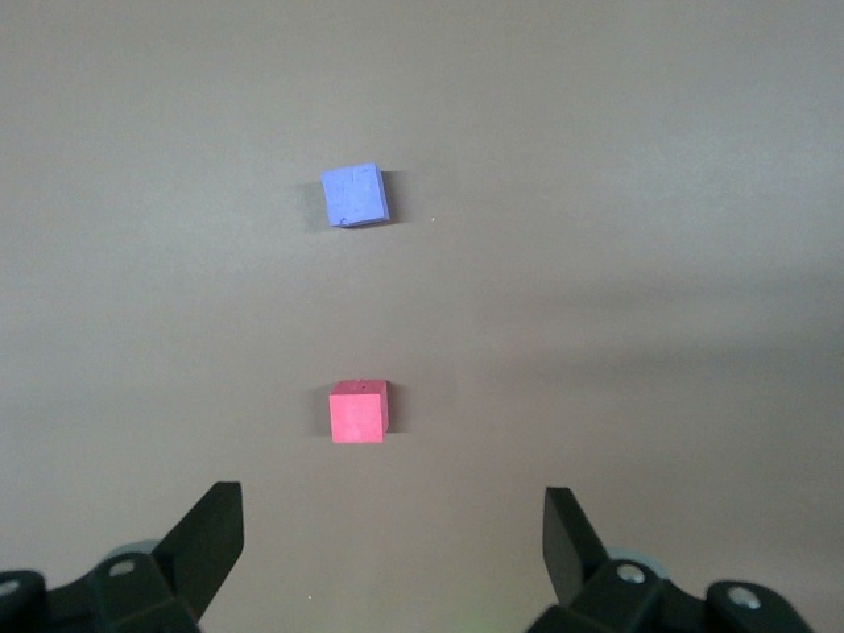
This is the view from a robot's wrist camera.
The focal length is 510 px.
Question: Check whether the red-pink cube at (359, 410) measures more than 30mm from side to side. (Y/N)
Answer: Y.

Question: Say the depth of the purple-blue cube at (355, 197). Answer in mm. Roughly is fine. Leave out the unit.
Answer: 557

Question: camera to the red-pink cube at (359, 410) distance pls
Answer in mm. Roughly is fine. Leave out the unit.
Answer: 594

